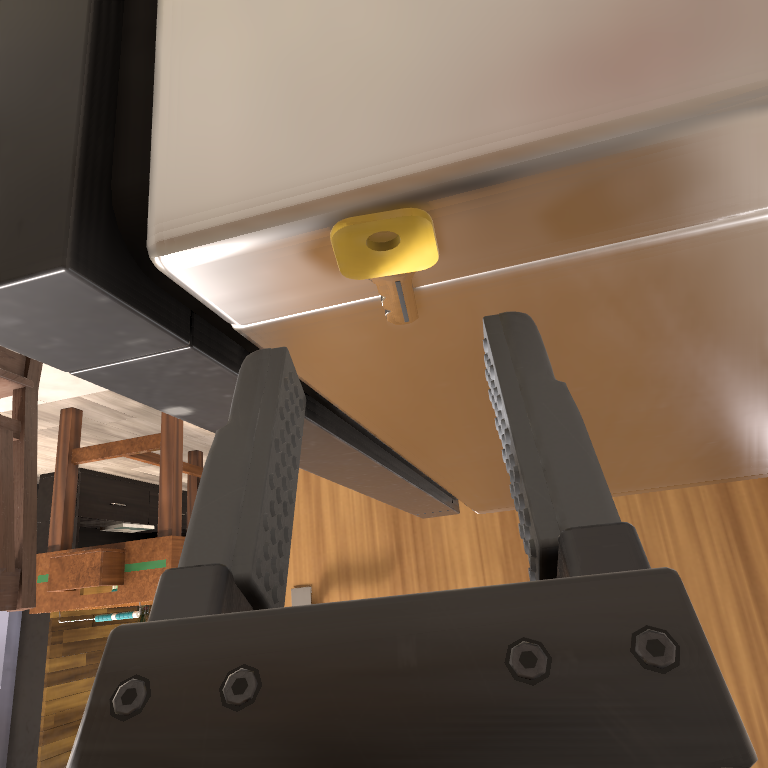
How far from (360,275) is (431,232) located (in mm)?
22

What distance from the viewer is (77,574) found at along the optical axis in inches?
88.68

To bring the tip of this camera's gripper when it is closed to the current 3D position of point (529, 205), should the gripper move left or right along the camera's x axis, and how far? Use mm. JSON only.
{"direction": "right", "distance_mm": 29}

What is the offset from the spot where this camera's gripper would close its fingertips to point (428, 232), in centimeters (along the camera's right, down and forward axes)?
(0.8, -2.6, -0.9)

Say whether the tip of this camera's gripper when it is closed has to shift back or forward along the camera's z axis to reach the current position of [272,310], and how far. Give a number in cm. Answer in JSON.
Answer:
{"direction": "forward", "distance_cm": 2.2}

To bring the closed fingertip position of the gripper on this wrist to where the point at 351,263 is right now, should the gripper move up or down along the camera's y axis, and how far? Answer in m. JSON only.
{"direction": "up", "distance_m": 0.021}

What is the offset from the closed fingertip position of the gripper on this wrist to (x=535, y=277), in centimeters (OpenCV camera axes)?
(3.8, -2.2, 1.9)

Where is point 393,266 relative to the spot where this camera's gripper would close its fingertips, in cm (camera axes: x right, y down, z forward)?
(0.1, -2.1, 0.3)

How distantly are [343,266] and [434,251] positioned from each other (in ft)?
0.068

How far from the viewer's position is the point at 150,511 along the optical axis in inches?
173.45

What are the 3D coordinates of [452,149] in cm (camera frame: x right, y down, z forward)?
(1.3, -4.5, 11.3)

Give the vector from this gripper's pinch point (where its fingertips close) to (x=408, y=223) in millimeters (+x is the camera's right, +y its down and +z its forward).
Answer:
(4, -27, -12)

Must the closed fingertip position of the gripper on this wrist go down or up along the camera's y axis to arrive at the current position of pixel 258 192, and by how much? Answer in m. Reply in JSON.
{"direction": "up", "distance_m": 0.035}

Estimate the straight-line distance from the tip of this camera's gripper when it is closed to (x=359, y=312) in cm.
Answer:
3.2

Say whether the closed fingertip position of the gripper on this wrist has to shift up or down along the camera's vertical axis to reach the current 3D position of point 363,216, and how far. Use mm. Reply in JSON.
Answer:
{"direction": "up", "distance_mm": 28}

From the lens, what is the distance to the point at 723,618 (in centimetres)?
94.2

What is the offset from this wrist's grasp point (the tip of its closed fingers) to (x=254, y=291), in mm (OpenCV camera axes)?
(-33, -17, 12)

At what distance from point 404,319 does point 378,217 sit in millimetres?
47

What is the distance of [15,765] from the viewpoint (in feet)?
11.668

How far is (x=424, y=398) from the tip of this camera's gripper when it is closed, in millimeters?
108
